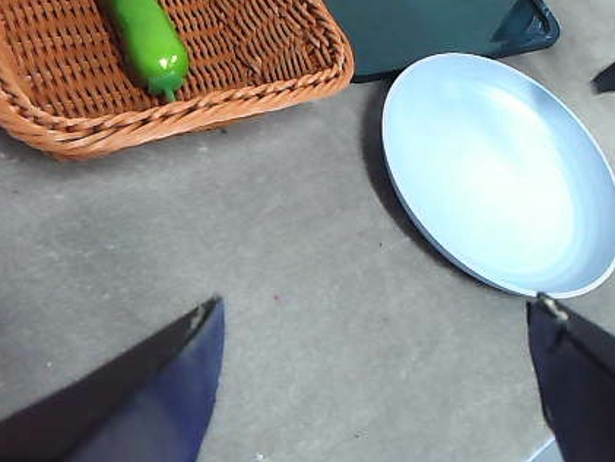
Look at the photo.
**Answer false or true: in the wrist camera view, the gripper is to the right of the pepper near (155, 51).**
True.

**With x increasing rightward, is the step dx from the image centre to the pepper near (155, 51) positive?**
No.

